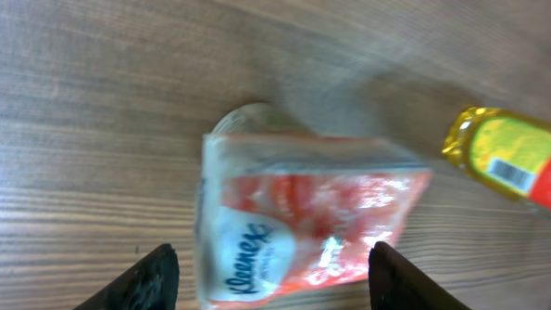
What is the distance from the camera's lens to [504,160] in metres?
0.230

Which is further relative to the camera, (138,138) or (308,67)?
(308,67)

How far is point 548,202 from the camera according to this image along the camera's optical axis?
20.8 cm

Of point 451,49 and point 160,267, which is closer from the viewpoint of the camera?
point 160,267

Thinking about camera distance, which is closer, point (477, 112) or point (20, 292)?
point (20, 292)

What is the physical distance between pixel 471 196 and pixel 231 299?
33.7cm

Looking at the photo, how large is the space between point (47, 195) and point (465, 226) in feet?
1.345

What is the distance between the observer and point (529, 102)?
0.981ft

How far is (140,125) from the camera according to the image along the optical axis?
0.552 ft

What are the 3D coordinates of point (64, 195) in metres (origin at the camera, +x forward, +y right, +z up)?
(0.169, -0.120, -0.023)

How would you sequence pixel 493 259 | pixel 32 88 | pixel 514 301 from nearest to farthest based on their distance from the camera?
pixel 32 88 → pixel 493 259 → pixel 514 301

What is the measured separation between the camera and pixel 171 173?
188mm

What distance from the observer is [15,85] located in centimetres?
13.9

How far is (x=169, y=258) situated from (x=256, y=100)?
4.75 inches

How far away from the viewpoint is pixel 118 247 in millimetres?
197

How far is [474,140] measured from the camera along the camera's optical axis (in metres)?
0.249

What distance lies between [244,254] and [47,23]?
0.137 m

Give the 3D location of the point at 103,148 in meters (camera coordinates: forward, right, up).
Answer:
(0.166, -0.096, 0.003)

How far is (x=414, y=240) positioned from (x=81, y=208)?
316mm

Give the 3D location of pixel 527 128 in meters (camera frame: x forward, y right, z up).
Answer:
(0.222, 0.189, 0.020)

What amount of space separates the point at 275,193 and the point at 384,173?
0.036 m

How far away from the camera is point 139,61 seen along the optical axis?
0.506 feet

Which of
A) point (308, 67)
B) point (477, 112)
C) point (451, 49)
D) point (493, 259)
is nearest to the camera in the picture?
point (308, 67)
